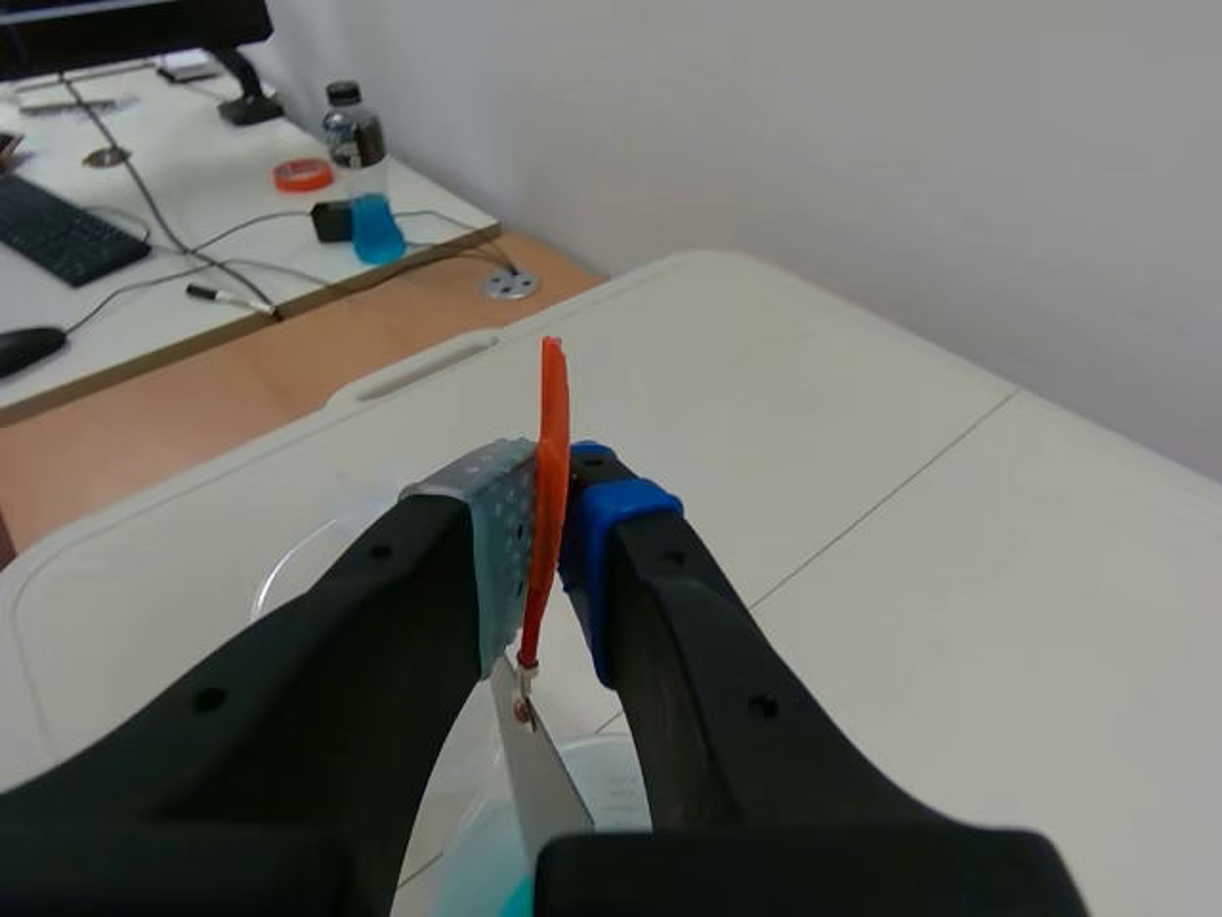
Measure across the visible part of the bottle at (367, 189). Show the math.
True size ≈ 22.7 cm
Endpoints: (341, 82), (386, 262)
Apparent size = sqrt((386 - 341)^2 + (262 - 82)^2) = 186 px
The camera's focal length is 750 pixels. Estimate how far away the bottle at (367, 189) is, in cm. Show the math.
Distance = focal length * true size / apparent size = 750 * 22.7 / 186 = 91.5 cm
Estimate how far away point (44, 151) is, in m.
1.31
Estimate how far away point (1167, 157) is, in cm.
48.1
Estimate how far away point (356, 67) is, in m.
1.24
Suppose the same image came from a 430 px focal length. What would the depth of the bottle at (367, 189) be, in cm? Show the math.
Distance = focal length * true size / apparent size = 430 * 22.7 / 186 = 52.5 cm
